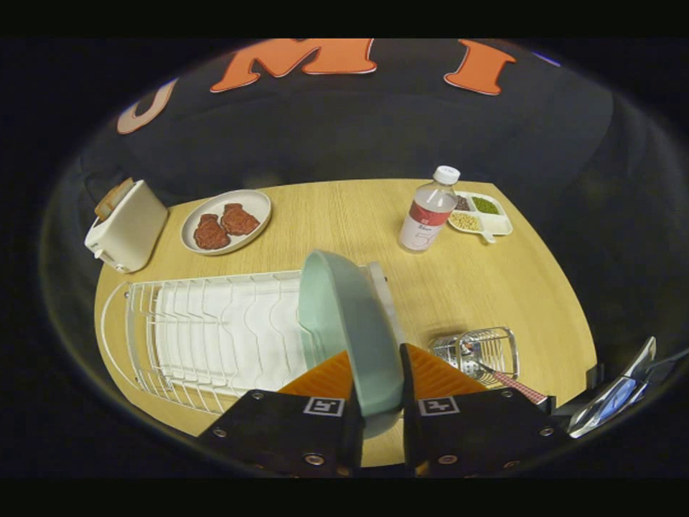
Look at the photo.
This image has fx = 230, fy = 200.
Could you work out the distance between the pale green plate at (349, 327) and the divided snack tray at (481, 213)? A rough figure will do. 18 inches
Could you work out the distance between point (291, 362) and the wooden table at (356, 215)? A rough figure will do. 12 inches
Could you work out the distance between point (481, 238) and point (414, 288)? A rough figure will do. 8 inches
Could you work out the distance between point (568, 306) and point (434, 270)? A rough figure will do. 13 inches
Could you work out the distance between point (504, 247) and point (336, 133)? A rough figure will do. 18 inches
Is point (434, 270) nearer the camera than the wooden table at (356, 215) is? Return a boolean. true
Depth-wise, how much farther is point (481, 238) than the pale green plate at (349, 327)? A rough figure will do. 12 inches
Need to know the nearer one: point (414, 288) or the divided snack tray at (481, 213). point (414, 288)
